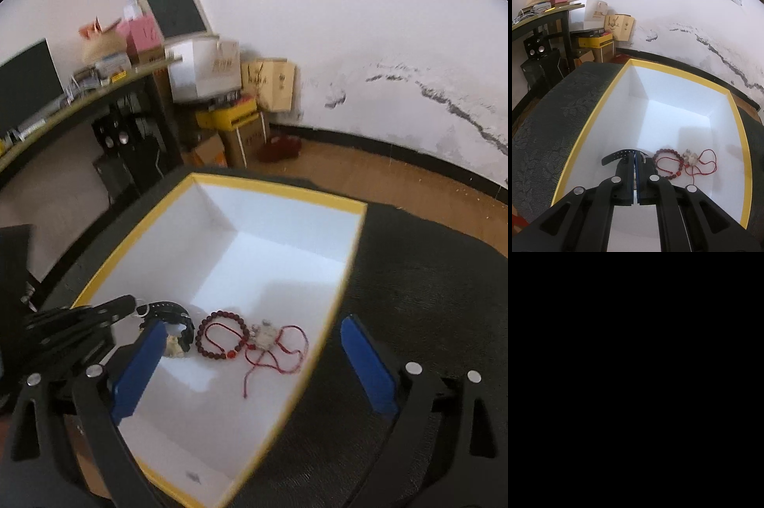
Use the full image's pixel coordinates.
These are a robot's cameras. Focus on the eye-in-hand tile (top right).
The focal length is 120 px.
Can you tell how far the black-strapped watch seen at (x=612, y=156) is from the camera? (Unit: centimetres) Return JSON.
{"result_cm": 19.1}
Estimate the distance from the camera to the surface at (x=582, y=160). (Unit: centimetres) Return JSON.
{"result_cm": 12.7}
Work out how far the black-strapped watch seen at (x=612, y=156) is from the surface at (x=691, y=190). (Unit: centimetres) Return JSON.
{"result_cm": 14.7}
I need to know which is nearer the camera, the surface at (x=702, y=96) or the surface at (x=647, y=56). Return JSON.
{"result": "surface at (x=702, y=96)"}
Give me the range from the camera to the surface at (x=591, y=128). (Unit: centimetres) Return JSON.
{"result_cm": 13.6}
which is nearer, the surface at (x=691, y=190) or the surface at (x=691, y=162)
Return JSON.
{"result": "surface at (x=691, y=190)"}
